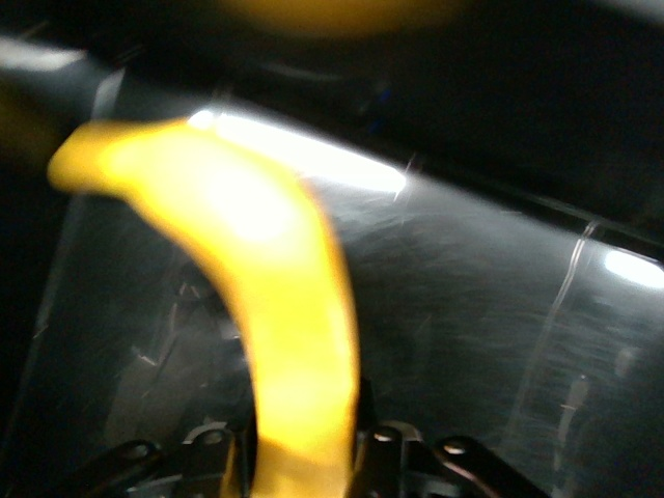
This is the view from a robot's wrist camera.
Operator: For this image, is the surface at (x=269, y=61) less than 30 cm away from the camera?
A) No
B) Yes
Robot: B
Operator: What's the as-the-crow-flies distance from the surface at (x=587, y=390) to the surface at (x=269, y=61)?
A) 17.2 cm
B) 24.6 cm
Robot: A
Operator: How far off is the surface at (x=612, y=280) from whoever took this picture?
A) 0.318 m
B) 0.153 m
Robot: B
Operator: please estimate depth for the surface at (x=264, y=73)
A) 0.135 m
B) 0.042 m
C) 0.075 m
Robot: A
